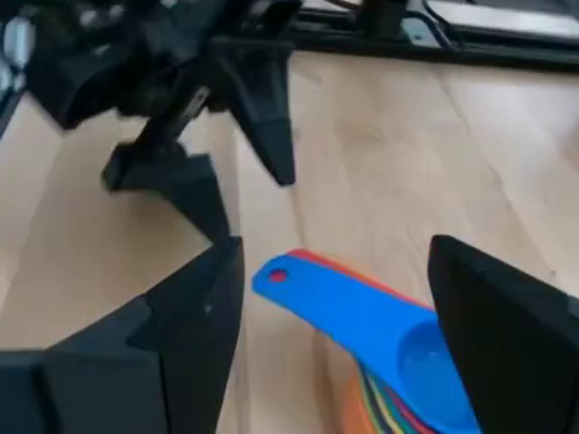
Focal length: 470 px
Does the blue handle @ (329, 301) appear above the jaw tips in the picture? No.
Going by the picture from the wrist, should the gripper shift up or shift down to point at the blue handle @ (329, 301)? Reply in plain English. In the picture, down.
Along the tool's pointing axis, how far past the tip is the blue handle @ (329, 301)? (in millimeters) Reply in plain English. 100 mm forward.
